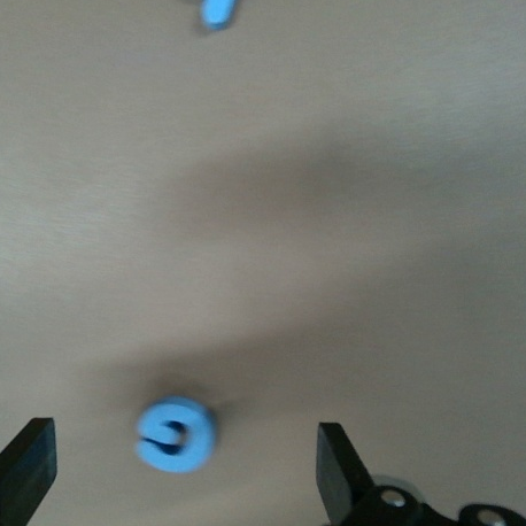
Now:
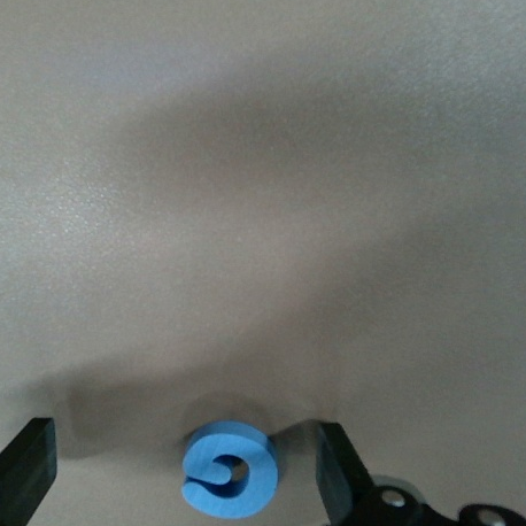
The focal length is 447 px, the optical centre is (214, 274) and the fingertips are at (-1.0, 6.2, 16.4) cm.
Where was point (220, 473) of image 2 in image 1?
[168, 435]
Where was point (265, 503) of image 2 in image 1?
[203, 462]
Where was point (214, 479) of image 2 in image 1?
[162, 439]
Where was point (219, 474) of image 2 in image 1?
[167, 436]
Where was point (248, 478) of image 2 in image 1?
[190, 441]
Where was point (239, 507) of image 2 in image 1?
[181, 462]
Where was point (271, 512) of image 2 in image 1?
[209, 470]
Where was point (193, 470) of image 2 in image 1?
[145, 430]
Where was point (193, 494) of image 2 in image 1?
[144, 450]
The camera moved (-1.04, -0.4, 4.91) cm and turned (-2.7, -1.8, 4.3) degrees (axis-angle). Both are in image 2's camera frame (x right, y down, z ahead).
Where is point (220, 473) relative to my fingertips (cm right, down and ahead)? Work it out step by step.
Same point in image 1: (168, 435)
Lens distortion: small
With the camera's turn undone = (168, 435) rotated by (2.7, 1.8, -4.3) degrees = (194, 414)
Shift in y = 414 − 473 = -59 px
Pixels from centre = 414 − 274 = 140 px
Depth = (focal length × move down − pixels from centre × move ahead) ÷ shift = (447 × (-0.4) − 140 × 4.91) ÷ (-59) = (-178.8 − 687.4) ÷ (-59) = -866.2 ÷ (-59) = 14.7 cm
Right of the camera = (x − centre x) × depth ÷ focal length = (220 − 214) × 14.7 ÷ 447 = 0.2 cm
Down from the camera = (y − centre y) × depth ÷ focal length = (473 − 274) × 14.7 ÷ 447 = 6.5 cm
Offset = (right, down, depth) − fingertips = (0.2, 6.5, 14.7) − (-1.0, 6.2, 16.4) = (1.2, 0.3, -1.7) cm
Is that point where the fingertips would close? yes
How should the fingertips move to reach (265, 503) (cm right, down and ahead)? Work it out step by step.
Same point in image 1: (203, 462)
Lens distortion: small
With the camera's turn undone = (203, 462) rotated by (2.7, 1.8, -4.3) degrees = (230, 437)
Shift in y = 437 − 503 = -66 px
Pixels from centre = 437 − 274 = 163 px
Depth = (focal length × move down − pixels from centre × move ahead) ÷ shift = (447 × (-0.4) − 163 × 4.91) ÷ (-66) = (-178.8 − 800.33) ÷ (-66) = -979.13 ÷ (-66) = 14.8 cm
Right of the camera = (x − centre x) × depth ÷ focal length = (265 − 214) × 14.8 ÷ 447 = 1.7 cm
Down from the camera = (y − centre y) × depth ÷ focal length = (503 − 274) × 14.8 ÷ 447 = 7.6 cm
Offset = (right, down, depth) − fingertips = (1.7, 7.6, 14.8) − (-1.0, 6.2, 16.4) = (2.7, 1.4, -1.6) cm
Is that point where the fingertips would close? maybe
